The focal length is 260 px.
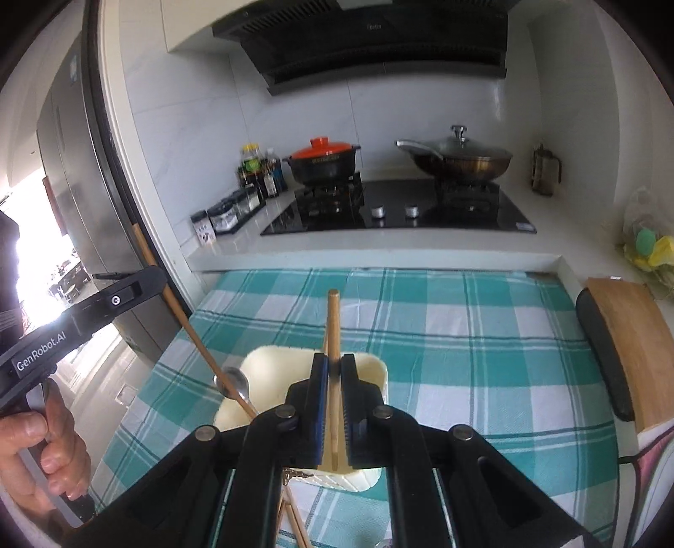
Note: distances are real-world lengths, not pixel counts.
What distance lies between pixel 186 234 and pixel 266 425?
0.827m

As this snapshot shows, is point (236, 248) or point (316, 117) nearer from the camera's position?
point (236, 248)

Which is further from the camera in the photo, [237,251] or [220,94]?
[220,94]

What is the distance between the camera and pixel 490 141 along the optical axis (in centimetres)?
74.3

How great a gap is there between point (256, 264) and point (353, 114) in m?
0.703

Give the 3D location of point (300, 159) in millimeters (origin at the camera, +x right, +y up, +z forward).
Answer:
(-90, 386, 688)

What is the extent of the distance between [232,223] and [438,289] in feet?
2.181

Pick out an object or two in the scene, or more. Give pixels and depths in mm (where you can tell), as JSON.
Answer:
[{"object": "cutting board", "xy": [627, 334]}, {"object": "metal spoon", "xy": [235, 379]}, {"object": "teal checked cloth", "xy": [463, 337], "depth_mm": 391}, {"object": "fridge", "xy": [76, 189]}]

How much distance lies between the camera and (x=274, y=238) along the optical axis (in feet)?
2.261

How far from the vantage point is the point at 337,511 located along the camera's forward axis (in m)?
0.227

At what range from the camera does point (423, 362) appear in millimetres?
374

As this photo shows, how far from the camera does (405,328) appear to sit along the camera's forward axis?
0.436 meters

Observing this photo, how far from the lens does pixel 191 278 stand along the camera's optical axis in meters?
0.756

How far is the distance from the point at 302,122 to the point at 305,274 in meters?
0.723

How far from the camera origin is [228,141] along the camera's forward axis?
0.864 metres

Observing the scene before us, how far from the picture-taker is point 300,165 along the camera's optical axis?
70.4cm

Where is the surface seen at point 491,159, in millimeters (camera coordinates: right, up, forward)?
(404, 334, 501)

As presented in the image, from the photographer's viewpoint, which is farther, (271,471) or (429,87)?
(429,87)
